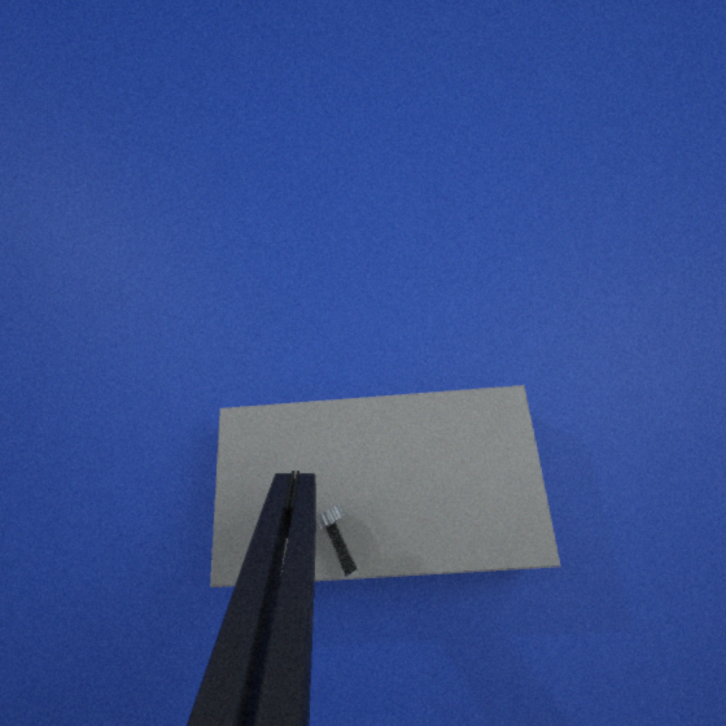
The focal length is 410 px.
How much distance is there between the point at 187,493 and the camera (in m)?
0.203

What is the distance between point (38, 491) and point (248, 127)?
0.837ft

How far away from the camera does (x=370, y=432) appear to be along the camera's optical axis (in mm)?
180

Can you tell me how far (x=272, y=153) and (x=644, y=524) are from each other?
0.298 metres

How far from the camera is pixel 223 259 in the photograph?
247 mm

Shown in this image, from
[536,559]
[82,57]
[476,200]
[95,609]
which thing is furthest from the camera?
[82,57]

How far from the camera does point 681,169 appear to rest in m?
0.247

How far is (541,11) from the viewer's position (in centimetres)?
30.0

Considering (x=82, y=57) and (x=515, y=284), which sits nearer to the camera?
(x=515, y=284)

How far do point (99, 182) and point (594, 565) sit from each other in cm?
36.4

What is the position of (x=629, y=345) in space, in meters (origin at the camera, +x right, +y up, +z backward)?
(0.140, 0.009, -0.213)

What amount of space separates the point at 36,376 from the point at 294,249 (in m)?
0.163

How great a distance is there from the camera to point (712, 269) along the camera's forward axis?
0.737ft

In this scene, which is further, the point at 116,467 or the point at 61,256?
the point at 61,256

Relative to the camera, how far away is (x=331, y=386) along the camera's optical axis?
0.709ft

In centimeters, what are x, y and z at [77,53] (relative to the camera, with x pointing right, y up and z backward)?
(-22.3, 24.1, -31.7)

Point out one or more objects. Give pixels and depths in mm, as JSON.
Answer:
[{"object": "box", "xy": [393, 481], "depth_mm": 172}, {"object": "bolt", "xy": [333, 532], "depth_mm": 159}]

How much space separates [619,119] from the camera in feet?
0.861
